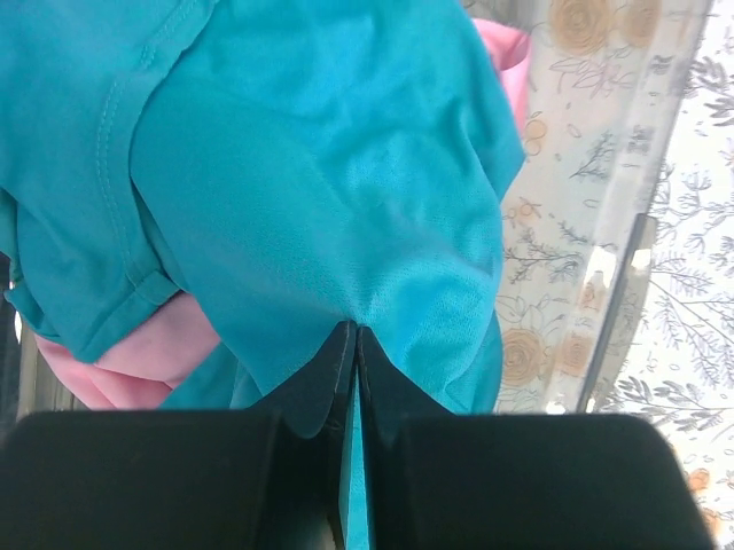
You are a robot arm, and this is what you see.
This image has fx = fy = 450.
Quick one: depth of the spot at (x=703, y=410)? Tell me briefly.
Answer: 0.309 m or so.
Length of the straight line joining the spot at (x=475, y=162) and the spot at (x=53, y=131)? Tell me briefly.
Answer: About 0.185 m.
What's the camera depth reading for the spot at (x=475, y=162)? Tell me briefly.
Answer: The camera is 0.215 m from the spot at (x=475, y=162).
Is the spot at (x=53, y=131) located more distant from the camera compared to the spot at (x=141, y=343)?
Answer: no
